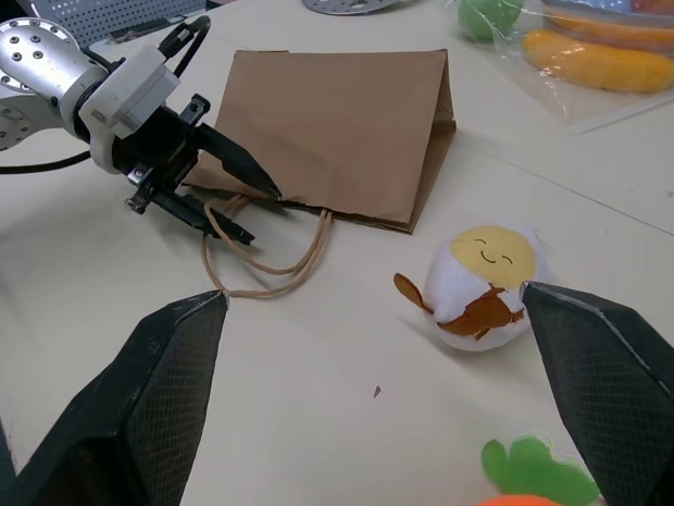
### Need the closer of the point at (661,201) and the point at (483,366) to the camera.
the point at (483,366)

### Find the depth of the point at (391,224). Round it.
31 cm

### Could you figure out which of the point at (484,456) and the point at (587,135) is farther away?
the point at (587,135)

